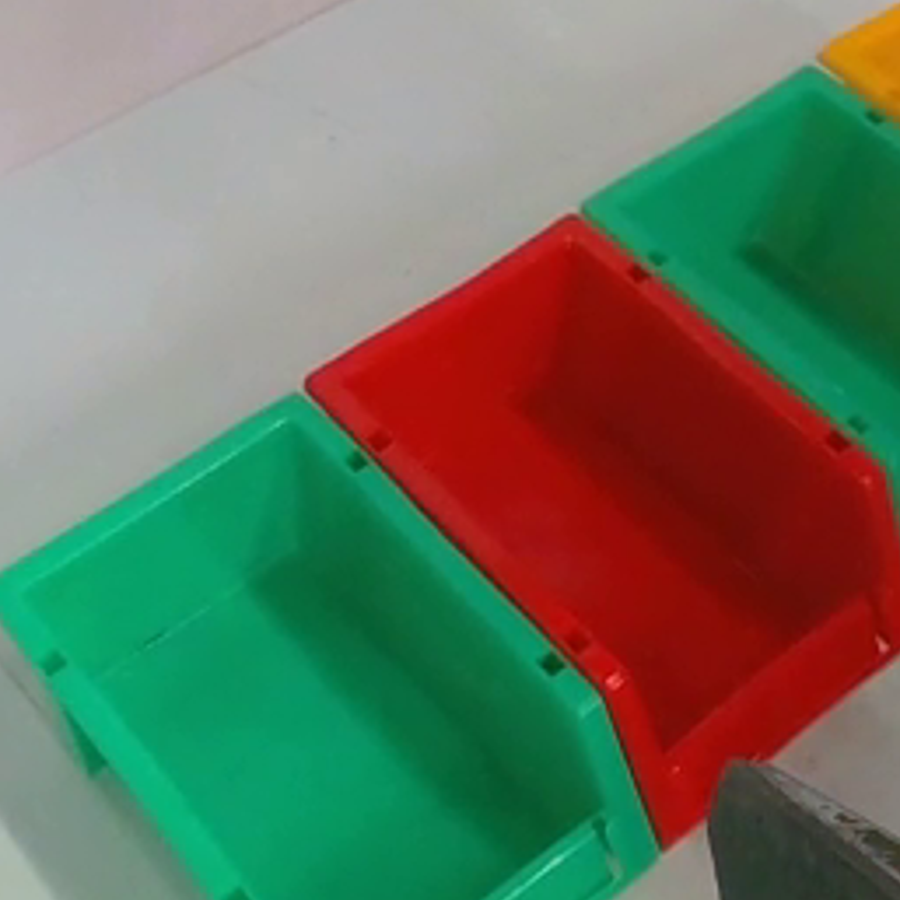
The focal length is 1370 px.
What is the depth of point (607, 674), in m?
0.395
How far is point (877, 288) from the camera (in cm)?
54.1
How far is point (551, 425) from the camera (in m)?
0.530
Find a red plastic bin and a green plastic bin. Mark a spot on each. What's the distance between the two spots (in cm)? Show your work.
Red plastic bin: at (670, 516), depth ~ 51.0 cm
Green plastic bin: at (390, 789), depth ~ 46.0 cm
Offset in the image plane ~ 14.4 cm
Depth offset = 51.0 - 46.0 = 5.0 cm
Total distance = sqrt(offset in the image plane**2 + depth offset**2) = sqrt(14.4**2 + 5.0**2) = 15.2 cm
